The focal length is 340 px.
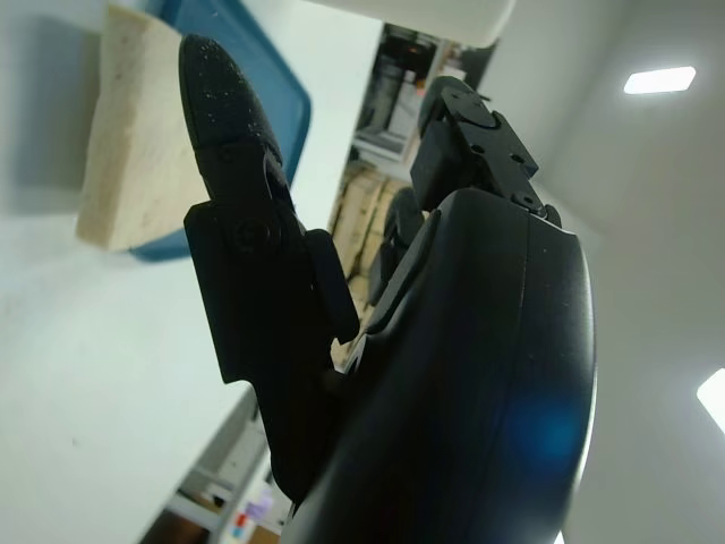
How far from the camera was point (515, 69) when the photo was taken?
3853 mm

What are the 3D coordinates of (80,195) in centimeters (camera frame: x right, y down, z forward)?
(-13.3, -3.5, 16.6)

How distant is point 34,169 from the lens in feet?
0.460

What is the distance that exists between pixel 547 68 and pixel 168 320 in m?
4.840

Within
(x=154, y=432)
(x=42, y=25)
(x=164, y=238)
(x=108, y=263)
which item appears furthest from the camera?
(x=154, y=432)

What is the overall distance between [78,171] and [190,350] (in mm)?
225

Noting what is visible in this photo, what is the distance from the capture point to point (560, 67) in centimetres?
381.7

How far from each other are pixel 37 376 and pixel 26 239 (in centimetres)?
8.1

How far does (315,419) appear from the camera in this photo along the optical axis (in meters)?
0.071

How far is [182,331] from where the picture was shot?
0.311m

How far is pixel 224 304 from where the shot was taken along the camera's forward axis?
0.236ft

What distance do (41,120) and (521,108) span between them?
4.780 metres

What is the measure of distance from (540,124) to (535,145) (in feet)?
0.807

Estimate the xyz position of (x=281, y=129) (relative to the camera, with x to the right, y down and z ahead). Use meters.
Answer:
(-0.073, -0.141, 0.349)

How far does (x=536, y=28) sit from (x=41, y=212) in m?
4.878

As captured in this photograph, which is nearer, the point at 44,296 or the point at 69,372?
the point at 44,296

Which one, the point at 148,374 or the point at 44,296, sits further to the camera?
the point at 148,374

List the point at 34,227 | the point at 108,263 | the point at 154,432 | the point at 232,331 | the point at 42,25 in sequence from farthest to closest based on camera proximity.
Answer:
1. the point at 154,432
2. the point at 108,263
3. the point at 34,227
4. the point at 42,25
5. the point at 232,331

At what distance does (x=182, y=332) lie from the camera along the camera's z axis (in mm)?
312

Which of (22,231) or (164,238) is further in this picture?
(164,238)

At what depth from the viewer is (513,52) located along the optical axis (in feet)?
12.416

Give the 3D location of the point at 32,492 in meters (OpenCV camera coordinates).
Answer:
(-0.198, 0.139, 0.202)

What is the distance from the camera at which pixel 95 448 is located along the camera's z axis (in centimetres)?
25.0
